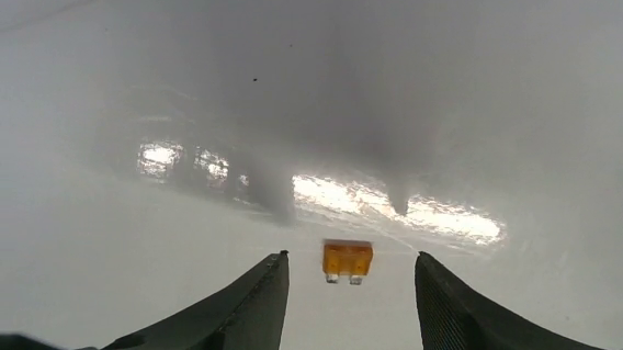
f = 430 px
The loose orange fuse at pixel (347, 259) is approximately 19 millimetres in width.
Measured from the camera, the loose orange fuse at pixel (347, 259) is 169 millimetres away.
